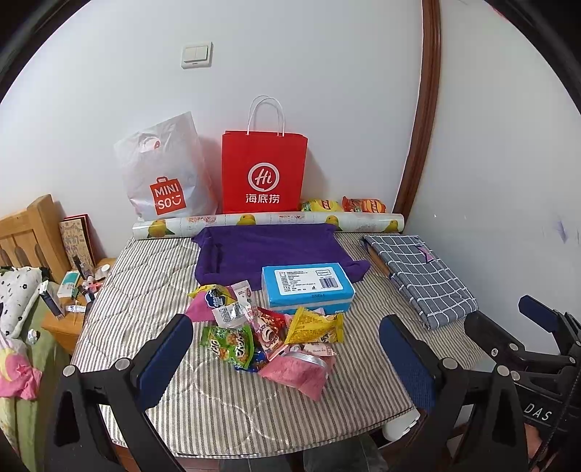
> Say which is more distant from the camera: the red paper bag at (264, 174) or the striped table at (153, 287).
The red paper bag
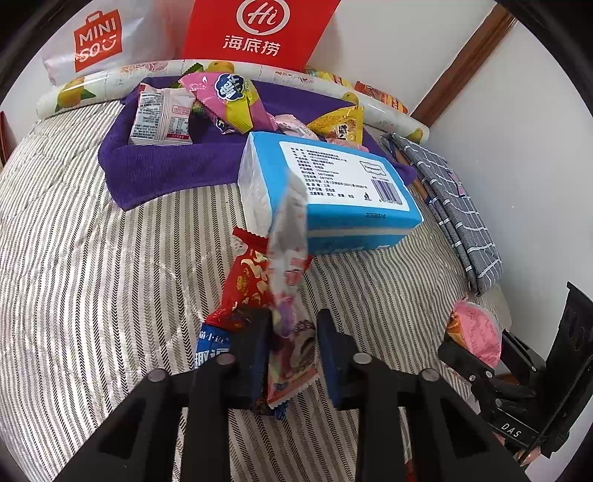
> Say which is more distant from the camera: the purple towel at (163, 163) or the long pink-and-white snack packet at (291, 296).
The purple towel
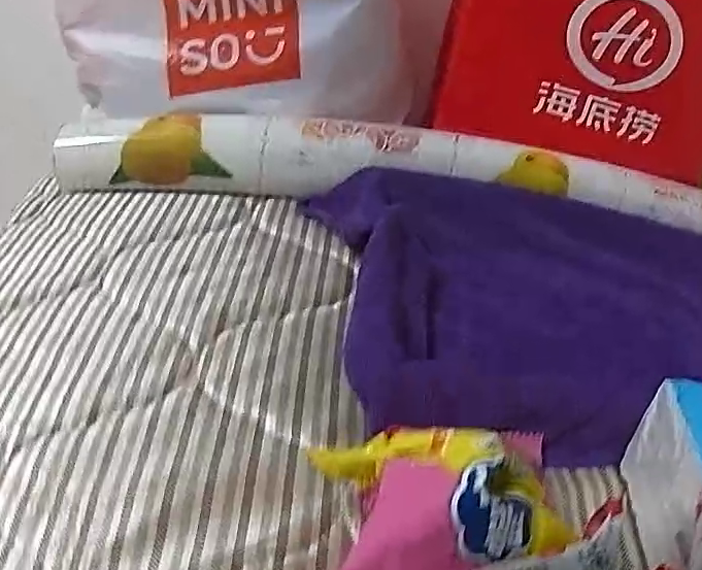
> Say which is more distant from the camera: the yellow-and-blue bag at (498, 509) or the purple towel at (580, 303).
The purple towel
